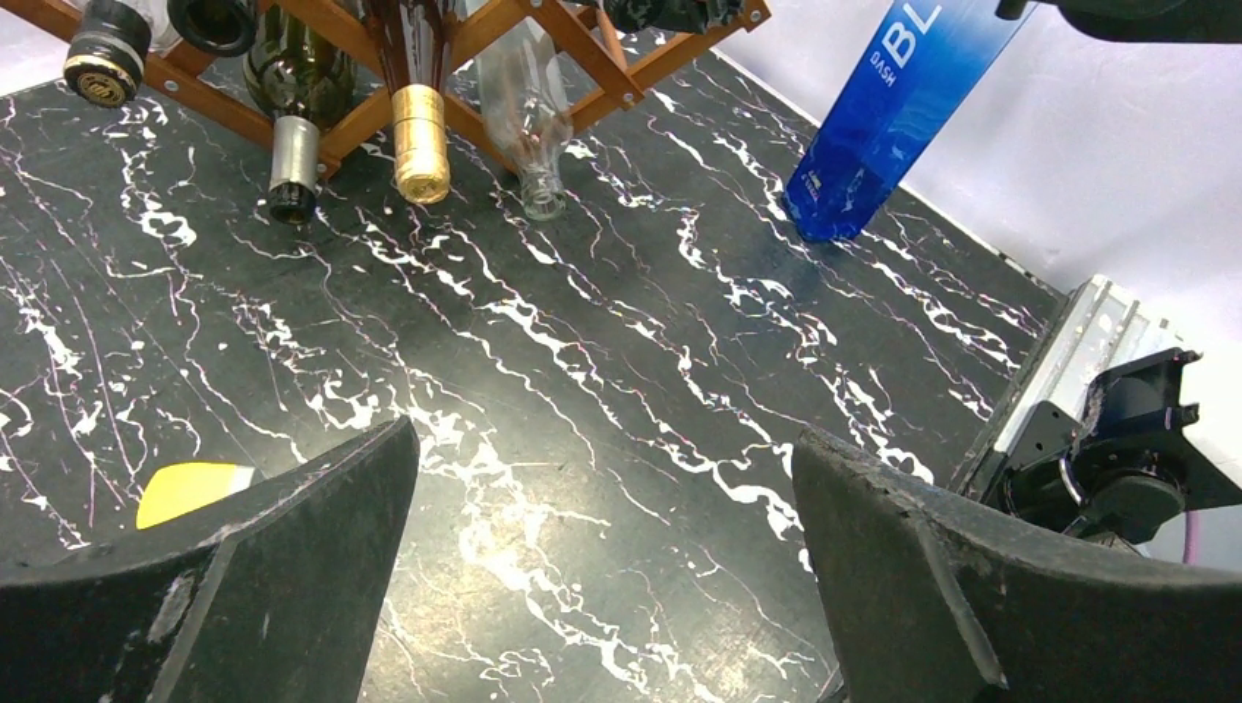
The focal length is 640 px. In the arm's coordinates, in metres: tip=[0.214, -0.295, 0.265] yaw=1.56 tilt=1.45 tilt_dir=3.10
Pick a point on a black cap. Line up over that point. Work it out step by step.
Black cap: pixel (290, 198)
Going straight down, the gripper lands at: (511, 622)
Offset right in the image: about -0.167 m
Offset up in the image: about 0.241 m
Image right, in the arm's axes = (cos(yaw), sin(yaw)) = (cos(1.56), sin(1.56)) = (0.011, 1.000)
Image up, in the arm's axes = (-sin(yaw), cos(yaw)) = (-1.000, 0.011)
Move = offset right * image right + offset up * image up = -0.167 * (0.011, 1.000) + 0.241 * (-1.000, 0.011) = (-0.243, -0.164) m
Target = tip + move = (0.214, -0.295) + (-0.243, -0.164) = (-0.029, -0.459) m
Length of the move = sqrt((-0.243)^2 + (-0.164)^2) = 0.293 m
Lined up before moving (within 0.02 m)? 0.293 >= 0.02, so no
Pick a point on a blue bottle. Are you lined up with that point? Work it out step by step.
Blue bottle: pixel (942, 37)
Going straight down, the gripper lands at: (511, 622)
Offset right in the image: about 0.234 m
Offset up in the image: about 0.327 m
Image right, in the arm's axes = (cos(yaw), sin(yaw)) = (cos(1.56), sin(1.56)) = (0.011, 1.000)
Image up, in the arm's axes = (-sin(yaw), cos(yaw)) = (-1.000, 0.011)
Move = offset right * image right + offset up * image up = 0.234 * (0.011, 1.000) + 0.327 * (-1.000, 0.011) = (-0.324, 0.238) m
Target = tip + move = (0.214, -0.295) + (-0.324, 0.238) = (-0.110, -0.057) m
Length of the move = sqrt((-0.324)^2 + 0.238^2) = 0.402 m
Lined up (within 0.02 m)? 0.402 >= 0.02, so no
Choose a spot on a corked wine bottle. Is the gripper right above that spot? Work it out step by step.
Corked wine bottle: pixel (403, 32)
Going straight down, the gripper lands at: (511, 622)
Offset right in the image: about -0.100 m
Offset up in the image: about 0.298 m
Image right, in the arm's axes = (cos(yaw), sin(yaw)) = (cos(1.56), sin(1.56)) = (0.011, 1.000)
Image up, in the arm's axes = (-sin(yaw), cos(yaw)) = (-1.000, 0.011)
Move = offset right * image right + offset up * image up = -0.100 * (0.011, 1.000) + 0.298 * (-1.000, 0.011) = (-0.299, -0.097) m
Target = tip + move = (0.214, -0.295) + (-0.299, -0.097) = (-0.085, -0.392) m
Length of the move = sqrt((-0.299)^2 + (-0.097)^2) = 0.314 m
Lined up (within 0.02 m)? 0.314 >= 0.02, so no
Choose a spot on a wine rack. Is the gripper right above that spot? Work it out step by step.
Wine rack: pixel (623, 79)
Going straight down, the gripper lands at: (511, 622)
Offset right in the image: about 0.045 m
Offset up in the image: about 0.358 m
Image right, in the arm's axes = (cos(yaw), sin(yaw)) = (cos(1.56), sin(1.56)) = (0.011, 1.000)
Image up, in the arm's axes = (-sin(yaw), cos(yaw)) = (-1.000, 0.011)
Move = offset right * image right + offset up * image up = 0.045 * (0.011, 1.000) + 0.358 * (-1.000, 0.011) = (-0.358, 0.049) m
Target = tip + move = (0.214, -0.295) + (-0.358, 0.049) = (-0.144, -0.246) m
Length of the move = sqrt((-0.358)^2 + 0.049^2) = 0.361 m
Lined up (within 0.02 m)? 0.361 >= 0.02, so no
